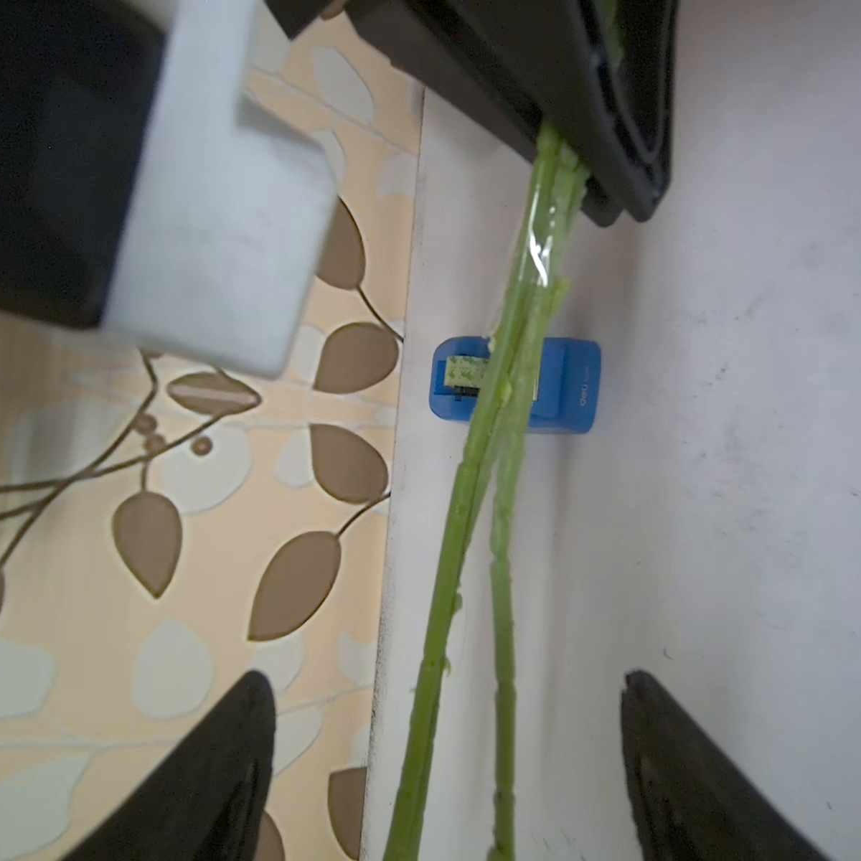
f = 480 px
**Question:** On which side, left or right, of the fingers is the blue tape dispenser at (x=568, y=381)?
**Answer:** right

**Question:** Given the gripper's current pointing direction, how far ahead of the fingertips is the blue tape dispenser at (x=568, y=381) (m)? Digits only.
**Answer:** 0.193

